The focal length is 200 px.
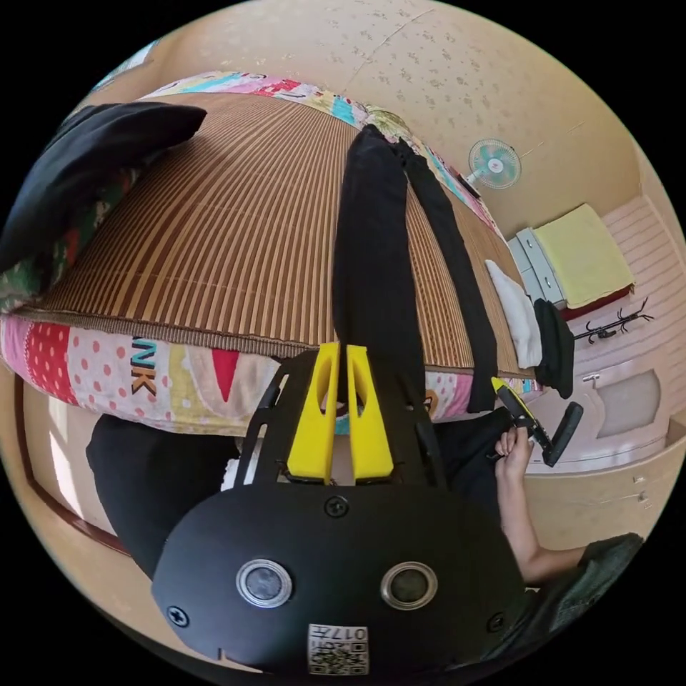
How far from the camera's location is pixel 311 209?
232mm

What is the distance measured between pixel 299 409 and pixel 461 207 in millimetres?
990

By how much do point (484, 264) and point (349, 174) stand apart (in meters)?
0.520

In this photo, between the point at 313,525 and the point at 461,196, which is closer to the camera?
the point at 313,525

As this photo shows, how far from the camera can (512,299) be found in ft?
1.668

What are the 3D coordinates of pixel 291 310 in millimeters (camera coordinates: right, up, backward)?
(-51, 37, -181)

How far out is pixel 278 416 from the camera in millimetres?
77

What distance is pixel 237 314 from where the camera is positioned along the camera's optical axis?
15.4 centimetres

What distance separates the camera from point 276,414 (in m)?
0.078

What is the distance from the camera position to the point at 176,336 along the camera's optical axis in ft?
0.406

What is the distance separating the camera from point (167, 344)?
122 millimetres

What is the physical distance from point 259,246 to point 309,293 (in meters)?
0.073

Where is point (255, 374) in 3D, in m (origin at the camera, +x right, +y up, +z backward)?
(-0.076, -0.019, -0.157)

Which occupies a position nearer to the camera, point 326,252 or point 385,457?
point 385,457

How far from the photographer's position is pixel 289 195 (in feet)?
0.722

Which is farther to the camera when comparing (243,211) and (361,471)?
(243,211)

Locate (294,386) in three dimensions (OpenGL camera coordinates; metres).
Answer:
(-0.025, -0.016, -0.091)

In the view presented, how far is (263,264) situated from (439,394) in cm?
28.2

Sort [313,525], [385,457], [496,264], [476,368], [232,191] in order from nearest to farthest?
[313,525] < [385,457] < [232,191] < [476,368] < [496,264]

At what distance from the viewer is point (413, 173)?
439 mm

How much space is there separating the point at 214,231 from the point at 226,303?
0.289 ft

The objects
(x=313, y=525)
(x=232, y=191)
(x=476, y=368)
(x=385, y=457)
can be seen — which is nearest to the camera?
(x=313, y=525)
